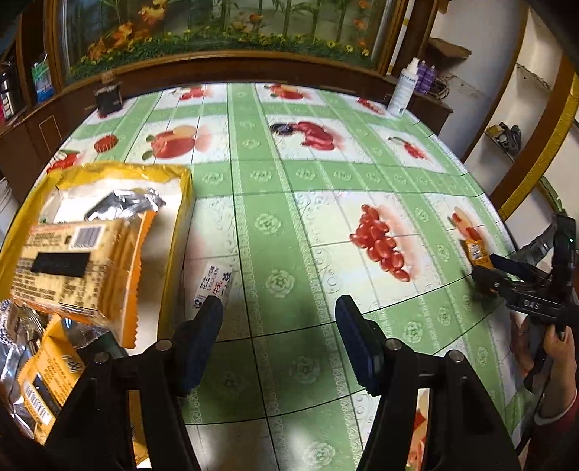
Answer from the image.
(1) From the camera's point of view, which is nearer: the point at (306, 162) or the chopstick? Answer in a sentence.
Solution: I don't see a chopstick.
(2) Which of the point at (426, 243) and the yellow box at (182, 219) is at the front, depth-wise? Answer in a sentence.
Solution: The yellow box at (182, 219) is nearer the lens.
(3) Find the depth of the small white candy pack. (Unit: mm) Tell me briefly.
Solution: 164 millimetres.
